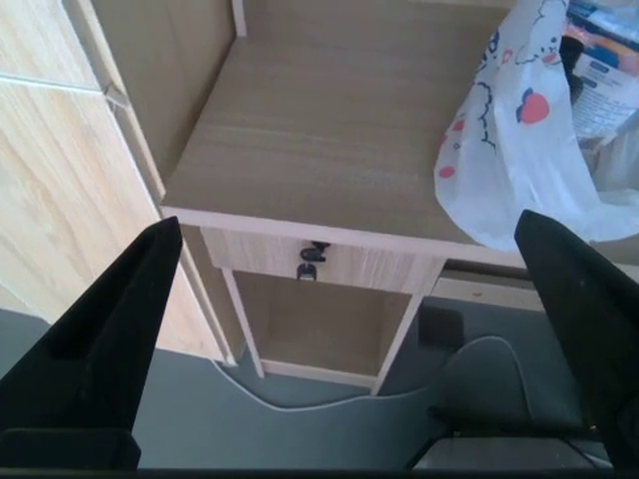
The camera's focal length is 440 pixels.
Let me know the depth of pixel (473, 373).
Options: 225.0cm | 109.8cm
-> 109.8cm
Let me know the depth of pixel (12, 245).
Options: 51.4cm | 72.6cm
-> 72.6cm
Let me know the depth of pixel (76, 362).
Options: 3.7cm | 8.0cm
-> 8.0cm
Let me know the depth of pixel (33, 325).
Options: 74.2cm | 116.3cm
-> 116.3cm
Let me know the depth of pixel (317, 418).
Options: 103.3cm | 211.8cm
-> 103.3cm
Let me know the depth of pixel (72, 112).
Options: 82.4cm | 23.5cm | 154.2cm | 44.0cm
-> 44.0cm
